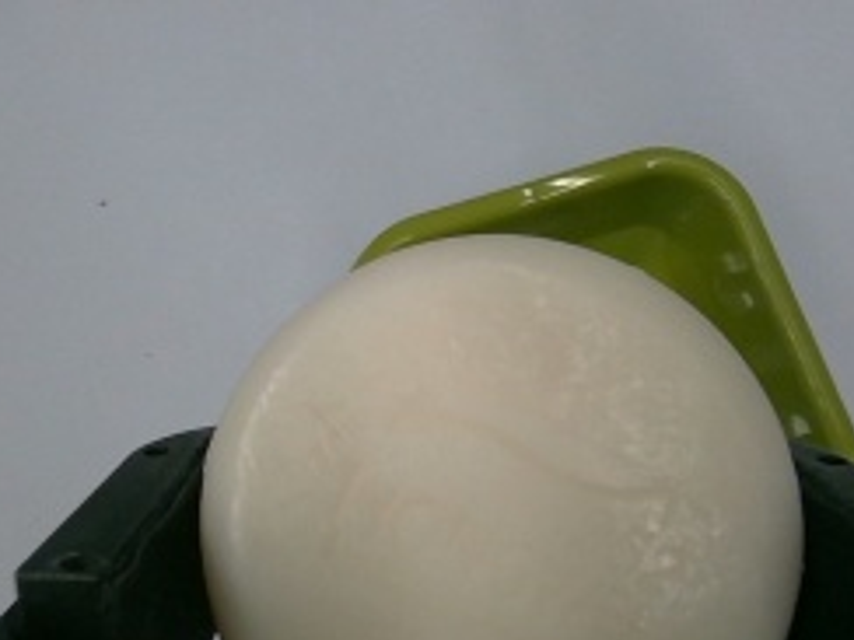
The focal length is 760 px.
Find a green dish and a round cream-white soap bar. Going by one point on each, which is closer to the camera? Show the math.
Green dish: pixel (656, 208), depth ≈ 17.6 cm
Round cream-white soap bar: pixel (502, 519), depth ≈ 7.2 cm
Comparison: 7.2 < 17.6
Closer to the camera: round cream-white soap bar
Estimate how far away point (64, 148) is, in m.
0.211
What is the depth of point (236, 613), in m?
0.077
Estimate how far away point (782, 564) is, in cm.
7.6
